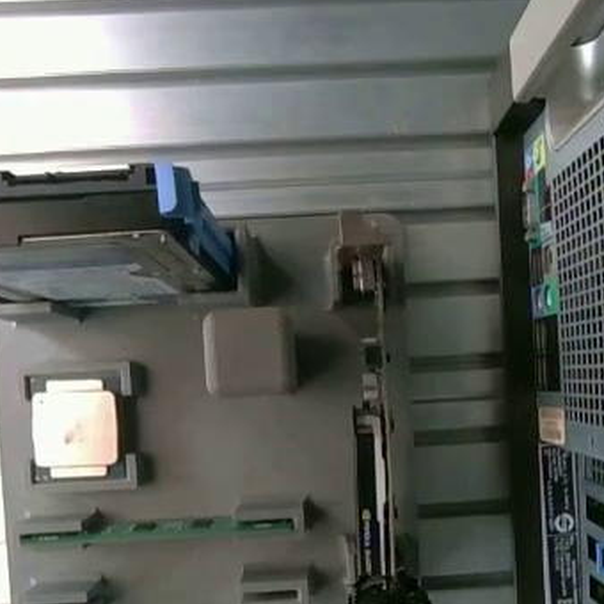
**Question:** The grey block seen at (247,341): how wide? Answer in centimeters. Answer in a sentence.
**Answer:** In reality, the grey block seen at (247,341) is 3.0 cm wide.

**Question:** Could you estimate how far the grey block seen at (247,341) is from the camera? Answer in centimeters. Answer in a sentence.
**Answer:** The camera sees the grey block seen at (247,341) at a depth of 23.0 cm.

